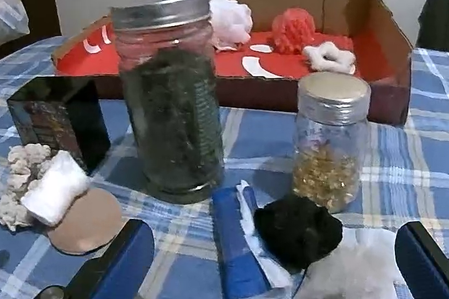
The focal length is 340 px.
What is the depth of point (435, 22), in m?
1.16
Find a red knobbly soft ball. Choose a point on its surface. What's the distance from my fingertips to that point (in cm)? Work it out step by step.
Where the fingertips would meet: at (274, 226), depth ≈ 12.9 cm
Red knobbly soft ball: at (295, 25), depth ≈ 42.7 cm
Forward = object depth - fingertip depth = 42.7 - 12.9 = 29.8 cm
Right of the fingertips ≈ 2.9 cm
Down from the fingertips ≈ -17.5 cm
Distance = √(forward² + right² + down²) = √(29.8² + 2.9² + (-17.5)²) = 34.7 cm
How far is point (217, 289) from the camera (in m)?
0.16
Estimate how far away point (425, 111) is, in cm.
31.2
